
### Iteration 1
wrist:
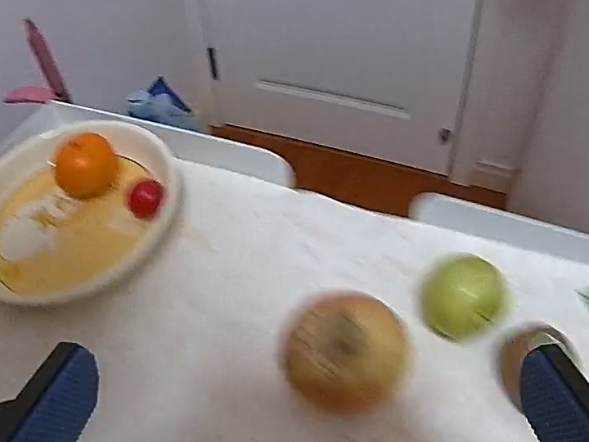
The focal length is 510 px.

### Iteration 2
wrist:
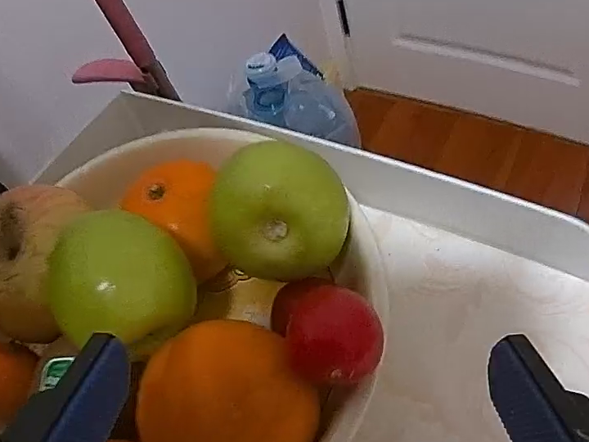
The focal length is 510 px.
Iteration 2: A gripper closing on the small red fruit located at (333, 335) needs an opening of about 1.3 inches.
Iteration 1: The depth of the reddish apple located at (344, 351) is 9.7 inches.
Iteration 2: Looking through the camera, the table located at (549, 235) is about 7.4 inches away.
